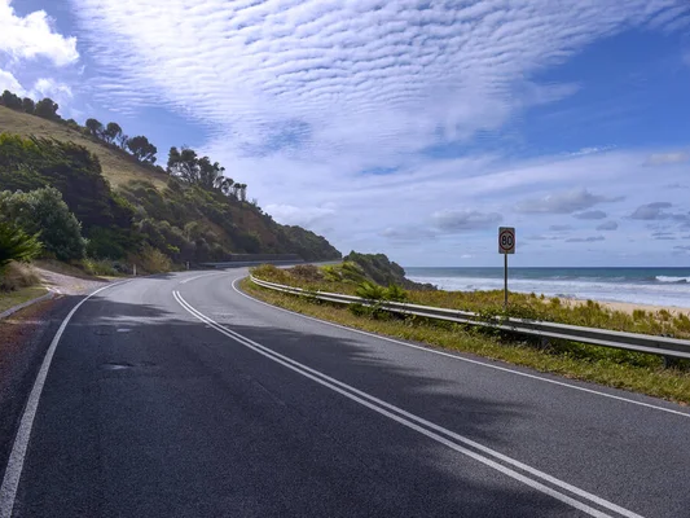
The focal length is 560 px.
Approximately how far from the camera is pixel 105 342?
11.3m

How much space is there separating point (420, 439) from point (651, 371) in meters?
5.58

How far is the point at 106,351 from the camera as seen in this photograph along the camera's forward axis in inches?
405

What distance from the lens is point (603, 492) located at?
170 inches

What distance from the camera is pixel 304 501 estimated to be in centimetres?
407

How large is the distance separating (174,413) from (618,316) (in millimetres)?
15246

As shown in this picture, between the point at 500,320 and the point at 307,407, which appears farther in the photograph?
the point at 500,320

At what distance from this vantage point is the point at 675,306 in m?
31.6

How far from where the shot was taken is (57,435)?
5.48m

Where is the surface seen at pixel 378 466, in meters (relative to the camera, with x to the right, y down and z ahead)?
(0.29, 1.78, 4.77)

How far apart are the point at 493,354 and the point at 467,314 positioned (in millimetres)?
2215

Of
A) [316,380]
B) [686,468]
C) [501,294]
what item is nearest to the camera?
[686,468]

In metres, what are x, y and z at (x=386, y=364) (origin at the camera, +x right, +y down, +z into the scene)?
(0.72, 1.84, 9.72)

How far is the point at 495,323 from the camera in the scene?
1228 centimetres

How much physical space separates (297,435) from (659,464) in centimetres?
332

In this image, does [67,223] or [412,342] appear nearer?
[412,342]

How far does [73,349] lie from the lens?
10.4m

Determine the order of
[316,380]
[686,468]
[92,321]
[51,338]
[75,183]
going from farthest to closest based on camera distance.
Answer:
[75,183] → [92,321] → [51,338] → [316,380] → [686,468]

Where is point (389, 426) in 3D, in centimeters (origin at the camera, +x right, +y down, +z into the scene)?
(47, 179, 596)

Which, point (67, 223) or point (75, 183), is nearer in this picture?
point (67, 223)

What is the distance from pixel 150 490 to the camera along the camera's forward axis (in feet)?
14.1

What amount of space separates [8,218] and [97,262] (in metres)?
7.88

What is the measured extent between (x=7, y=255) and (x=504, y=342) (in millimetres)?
18212
